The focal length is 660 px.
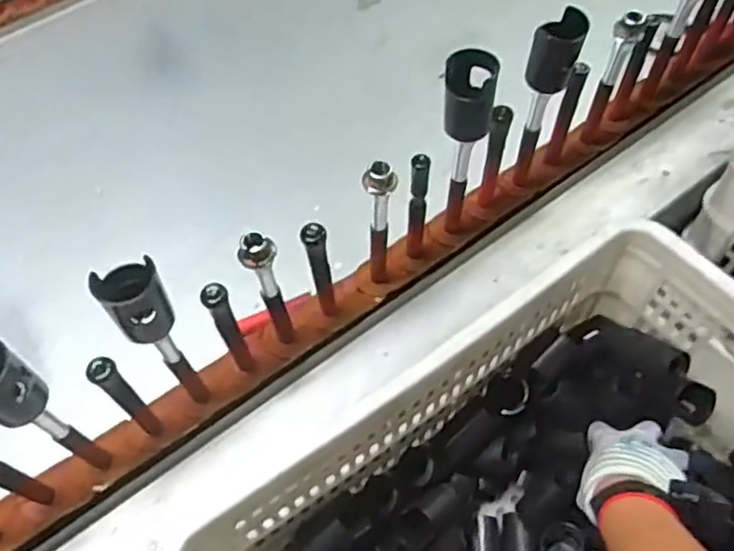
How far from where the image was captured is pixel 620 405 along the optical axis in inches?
27.83

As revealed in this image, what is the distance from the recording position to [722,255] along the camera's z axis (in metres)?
0.798

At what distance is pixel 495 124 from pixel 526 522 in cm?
42.7

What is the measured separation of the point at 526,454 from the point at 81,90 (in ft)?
2.437

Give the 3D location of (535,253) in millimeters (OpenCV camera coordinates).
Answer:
(186, -24, 731)

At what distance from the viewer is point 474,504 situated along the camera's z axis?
74.2cm

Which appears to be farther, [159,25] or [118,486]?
[159,25]

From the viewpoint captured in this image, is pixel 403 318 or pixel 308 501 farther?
pixel 403 318

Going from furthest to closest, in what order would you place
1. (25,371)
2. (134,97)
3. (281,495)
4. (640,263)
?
(134,97)
(640,263)
(281,495)
(25,371)

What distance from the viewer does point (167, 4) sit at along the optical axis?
98.2 cm

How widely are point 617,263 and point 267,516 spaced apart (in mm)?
426

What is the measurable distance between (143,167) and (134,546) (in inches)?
18.27

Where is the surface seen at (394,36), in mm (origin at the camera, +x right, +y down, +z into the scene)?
(39, -337, 940)

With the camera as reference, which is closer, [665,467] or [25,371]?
[25,371]

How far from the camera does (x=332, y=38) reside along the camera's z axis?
953 millimetres

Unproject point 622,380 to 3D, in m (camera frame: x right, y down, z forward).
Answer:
(0.273, 0.112, 0.702)

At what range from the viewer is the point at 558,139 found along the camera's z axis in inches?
28.83

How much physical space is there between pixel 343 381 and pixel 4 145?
0.539 m

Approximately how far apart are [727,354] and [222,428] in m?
0.498

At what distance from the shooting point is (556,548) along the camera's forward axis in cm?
72.8

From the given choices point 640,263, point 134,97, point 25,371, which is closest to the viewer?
point 25,371

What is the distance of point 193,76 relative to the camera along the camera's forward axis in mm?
929

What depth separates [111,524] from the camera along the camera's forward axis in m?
0.610
